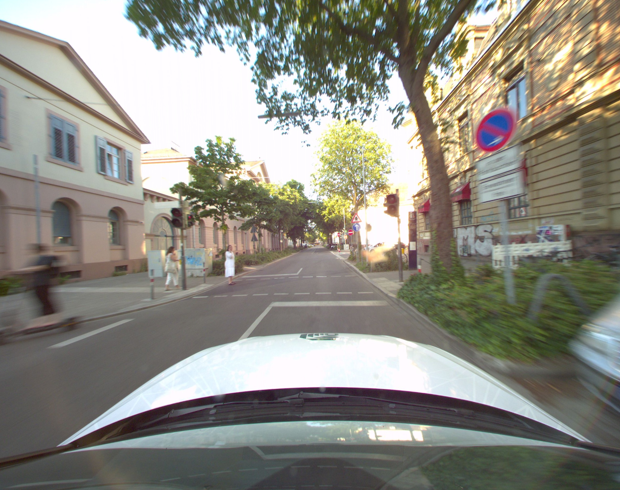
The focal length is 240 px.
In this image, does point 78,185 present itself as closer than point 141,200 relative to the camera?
Yes

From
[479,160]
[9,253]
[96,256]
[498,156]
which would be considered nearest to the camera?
[498,156]

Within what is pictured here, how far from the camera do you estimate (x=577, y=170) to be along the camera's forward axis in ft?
24.3

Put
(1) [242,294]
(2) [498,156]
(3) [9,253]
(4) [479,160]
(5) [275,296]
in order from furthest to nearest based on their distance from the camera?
(3) [9,253] > (1) [242,294] > (5) [275,296] > (4) [479,160] > (2) [498,156]

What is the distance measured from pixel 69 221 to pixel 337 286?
13.1m

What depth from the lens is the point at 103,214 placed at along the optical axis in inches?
509

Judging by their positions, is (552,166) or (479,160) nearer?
(479,160)

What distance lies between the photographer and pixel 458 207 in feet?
45.9

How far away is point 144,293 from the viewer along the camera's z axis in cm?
868

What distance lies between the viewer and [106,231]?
13.1m

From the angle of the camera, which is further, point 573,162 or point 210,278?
point 210,278

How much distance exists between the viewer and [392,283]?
8.43m

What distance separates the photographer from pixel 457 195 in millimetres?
13312

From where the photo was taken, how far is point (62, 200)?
11.2 m

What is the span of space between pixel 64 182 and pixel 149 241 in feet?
21.1

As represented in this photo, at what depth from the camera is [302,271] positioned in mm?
13834

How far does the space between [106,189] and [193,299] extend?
1048 centimetres

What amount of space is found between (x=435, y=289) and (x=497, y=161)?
8.12 feet

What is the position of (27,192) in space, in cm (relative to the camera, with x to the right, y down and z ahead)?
(-1119, -207, 969)

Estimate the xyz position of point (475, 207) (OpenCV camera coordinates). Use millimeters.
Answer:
(8924, -1982, 12426)

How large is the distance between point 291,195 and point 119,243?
23.7 metres

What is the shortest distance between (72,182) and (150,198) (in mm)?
5723

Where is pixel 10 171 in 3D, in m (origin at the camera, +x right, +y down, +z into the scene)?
(-11.18, -2.70, 9.15)
